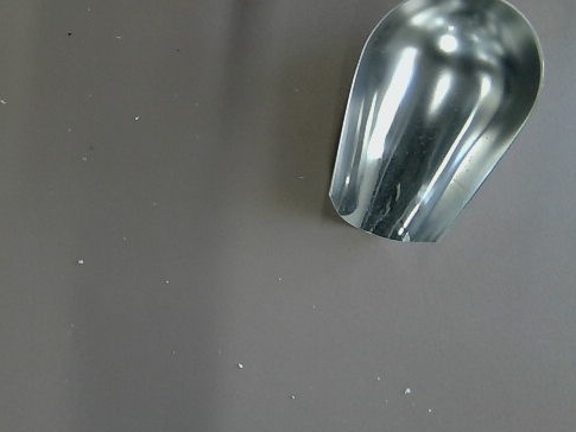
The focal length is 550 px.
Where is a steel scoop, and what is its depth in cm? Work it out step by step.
Position in the image: (438, 122)
Endpoints: (380, 22), (542, 76)
Span in the image = sqrt((542 - 380)**2 + (76 - 22)**2) = 171 px
True span ~ 9.0 cm
Depth = focal length * true span / span in the image = 550 * 9.0 / 171 = 28.9 cm
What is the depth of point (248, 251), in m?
0.339
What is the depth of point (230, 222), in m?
0.340
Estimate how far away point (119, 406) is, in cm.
34.0
